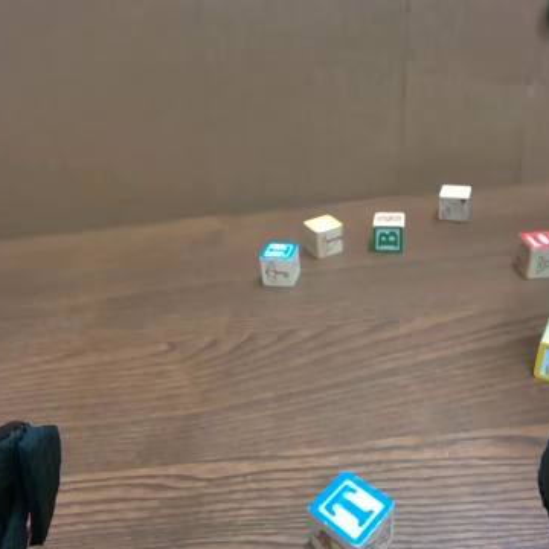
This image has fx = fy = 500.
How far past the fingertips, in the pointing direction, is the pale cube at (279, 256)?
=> About 341 mm along the axis.
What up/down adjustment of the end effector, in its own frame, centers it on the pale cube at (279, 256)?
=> Move the gripper 111 mm down.
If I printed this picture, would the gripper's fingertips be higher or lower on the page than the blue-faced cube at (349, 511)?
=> In the picture, the gripper's fingertips appear higher than the blue-faced cube at (349, 511).
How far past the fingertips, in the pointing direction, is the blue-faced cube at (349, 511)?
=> About 86 mm along the axis.
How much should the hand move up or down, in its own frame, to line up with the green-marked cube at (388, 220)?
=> It's 96 mm down in the gripper's frame.
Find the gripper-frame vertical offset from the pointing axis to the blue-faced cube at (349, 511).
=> You'd move 126 mm down.
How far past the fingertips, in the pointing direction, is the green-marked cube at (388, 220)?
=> About 397 mm along the axis.
